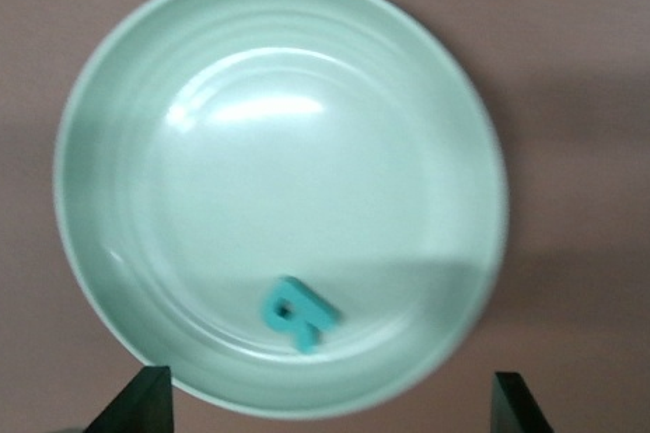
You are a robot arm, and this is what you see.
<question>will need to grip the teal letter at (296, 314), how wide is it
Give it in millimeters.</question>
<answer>33 millimeters.</answer>
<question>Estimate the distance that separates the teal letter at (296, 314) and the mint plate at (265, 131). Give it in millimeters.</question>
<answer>89 millimeters.</answer>
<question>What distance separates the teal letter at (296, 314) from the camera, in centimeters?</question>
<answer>26.2 centimeters.</answer>
